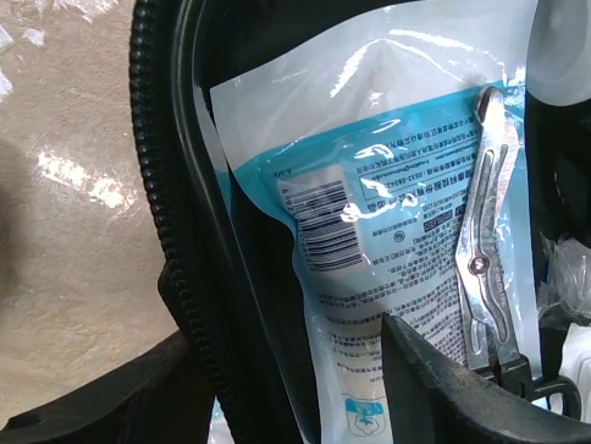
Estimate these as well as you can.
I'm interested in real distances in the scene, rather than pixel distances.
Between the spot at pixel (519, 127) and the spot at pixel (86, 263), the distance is 5.6in.
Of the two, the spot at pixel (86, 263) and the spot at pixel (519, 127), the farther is the spot at pixel (86, 263).
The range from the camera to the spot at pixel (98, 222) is 6.1in.
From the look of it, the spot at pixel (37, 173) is 5.9in from the camera.
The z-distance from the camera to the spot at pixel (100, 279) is 6.4in.
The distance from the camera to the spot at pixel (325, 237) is 5.2in.
